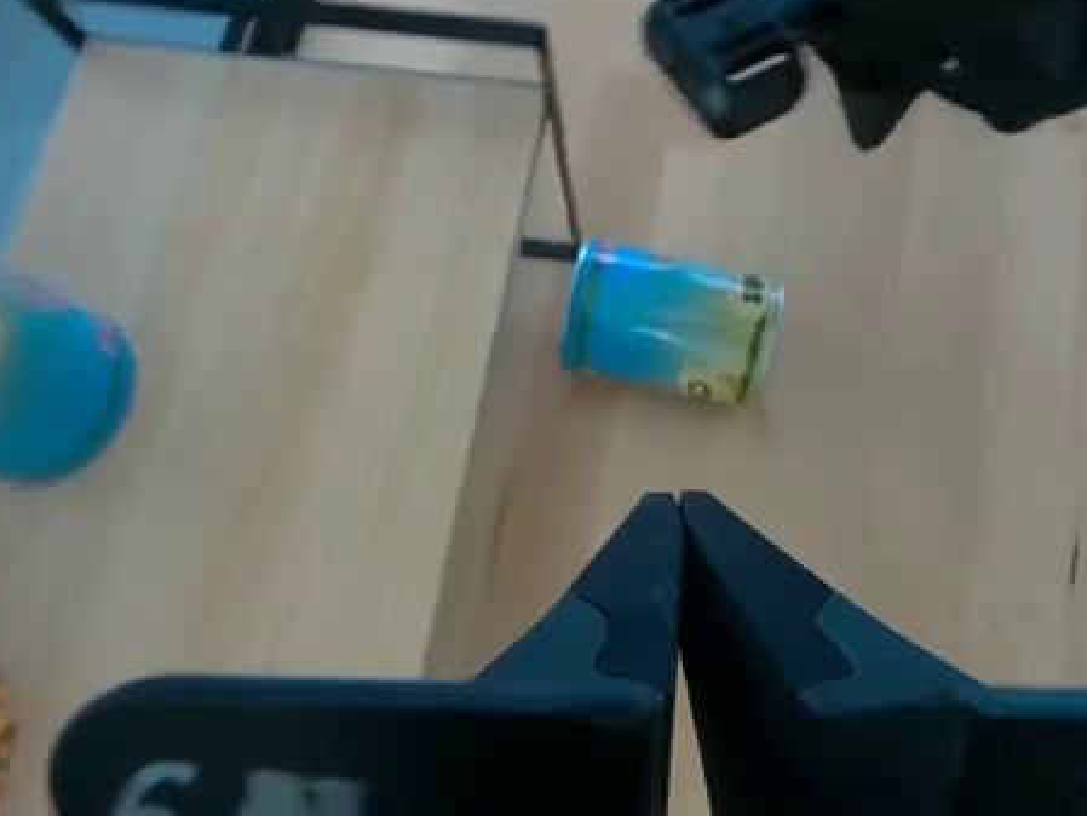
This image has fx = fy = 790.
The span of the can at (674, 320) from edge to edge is 2.4 in.
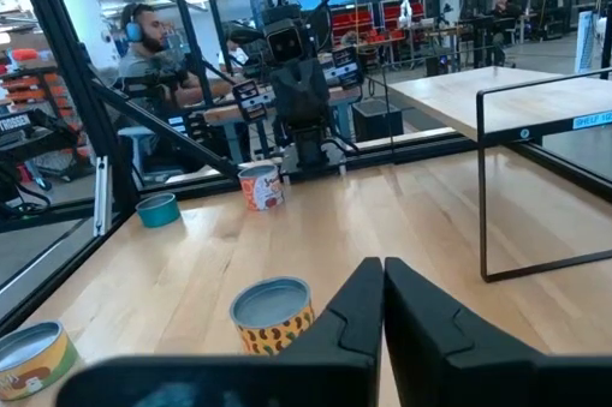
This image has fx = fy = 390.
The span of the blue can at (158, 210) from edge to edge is 2.5 in.
